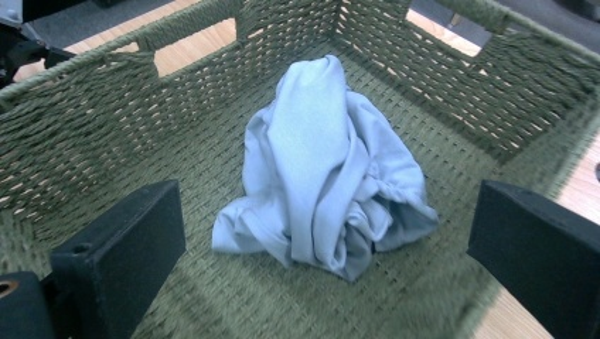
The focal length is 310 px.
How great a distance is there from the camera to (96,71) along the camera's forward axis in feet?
0.677

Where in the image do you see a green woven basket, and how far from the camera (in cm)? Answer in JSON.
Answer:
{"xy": [106, 106], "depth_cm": 22.8}

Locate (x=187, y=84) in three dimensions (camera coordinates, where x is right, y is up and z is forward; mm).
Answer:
(-99, 76, 272)

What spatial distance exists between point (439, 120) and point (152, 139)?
0.293 m

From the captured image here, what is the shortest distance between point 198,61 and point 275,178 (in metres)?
0.135

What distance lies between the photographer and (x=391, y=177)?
22.4cm

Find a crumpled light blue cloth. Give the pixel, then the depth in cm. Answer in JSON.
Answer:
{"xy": [321, 161], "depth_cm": 18.2}

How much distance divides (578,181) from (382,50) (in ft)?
0.793

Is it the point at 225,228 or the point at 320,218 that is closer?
the point at 320,218

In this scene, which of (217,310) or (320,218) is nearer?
(320,218)

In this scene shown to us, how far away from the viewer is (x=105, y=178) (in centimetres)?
27.5

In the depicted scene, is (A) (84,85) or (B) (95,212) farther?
(B) (95,212)

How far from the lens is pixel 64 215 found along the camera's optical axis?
0.841ft

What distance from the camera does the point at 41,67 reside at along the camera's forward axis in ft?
1.017

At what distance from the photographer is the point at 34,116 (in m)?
0.196

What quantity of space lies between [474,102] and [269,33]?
0.217m

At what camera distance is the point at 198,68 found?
27.0cm

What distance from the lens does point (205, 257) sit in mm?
246

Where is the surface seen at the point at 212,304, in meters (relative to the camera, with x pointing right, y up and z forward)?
(-0.064, -0.101, 0.228)
